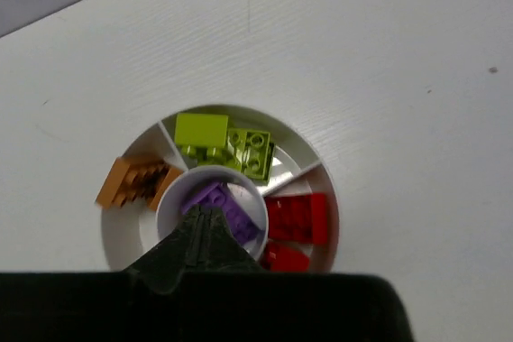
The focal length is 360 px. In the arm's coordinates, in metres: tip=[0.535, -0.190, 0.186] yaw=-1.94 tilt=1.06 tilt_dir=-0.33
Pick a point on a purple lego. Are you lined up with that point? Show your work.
Purple lego: at (215, 194)
Where the gripper would land if it went straight down: (229, 226)
Error right in the picture ~ -0.005 m
Error up in the picture ~ 0.018 m
Picture right, in the arm's axes = (cos(yaw), sin(yaw)) = (cos(-1.94), sin(-1.94)) = (-0.361, -0.933)
Picture up, in the arm's axes = (-sin(yaw), cos(yaw)) = (0.933, -0.361)
Move = error right * picture right + error up * picture up = -0.005 * (-0.361, -0.933) + 0.018 * (0.933, -0.361) = (0.019, -0.002) m
Goal = tip + move = (0.535, -0.190) + (0.019, -0.002) = (0.554, -0.192) m
Distance to move = sqrt(0.019**2 + (-0.002)**2) = 0.019 m
Lined up (within 0.02 m)? 0.019 < 0.02, so yes
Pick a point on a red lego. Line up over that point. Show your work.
Red lego: at (297, 217)
Where the gripper would land if it went straight down: (229, 226)
Error right in the picture ~ 0.048 m
Error up in the picture ~ 0.003 m
Picture right, in the arm's axes = (cos(yaw), sin(yaw)) = (cos(-1.94), sin(-1.94)) = (-0.361, -0.933)
Picture up, in the arm's axes = (-sin(yaw), cos(yaw)) = (0.933, -0.361)
Move = error right * picture right + error up * picture up = 0.048 * (-0.361, -0.933) + 0.003 * (0.933, -0.361) = (-0.015, -0.046) m
Goal = tip + move = (0.535, -0.190) + (-0.015, -0.046) = (0.520, -0.236) m
Distance to move = sqrt((-0.015)**2 + (-0.046)**2) = 0.048 m
Lined up already (within 0.02 m)? 0.048 >= 0.02, so no
